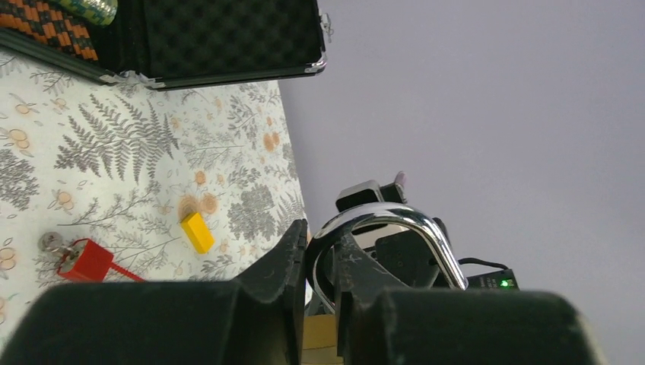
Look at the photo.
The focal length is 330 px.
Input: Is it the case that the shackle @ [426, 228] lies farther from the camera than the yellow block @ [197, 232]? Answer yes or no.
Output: No.
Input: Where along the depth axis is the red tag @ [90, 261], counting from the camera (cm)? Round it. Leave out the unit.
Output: 28
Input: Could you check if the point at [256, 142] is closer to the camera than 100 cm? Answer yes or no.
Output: Yes.
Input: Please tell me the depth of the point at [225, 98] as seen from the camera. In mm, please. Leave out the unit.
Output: 561
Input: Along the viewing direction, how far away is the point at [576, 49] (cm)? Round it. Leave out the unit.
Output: 62
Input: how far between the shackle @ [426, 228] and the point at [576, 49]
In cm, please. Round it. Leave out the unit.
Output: 71
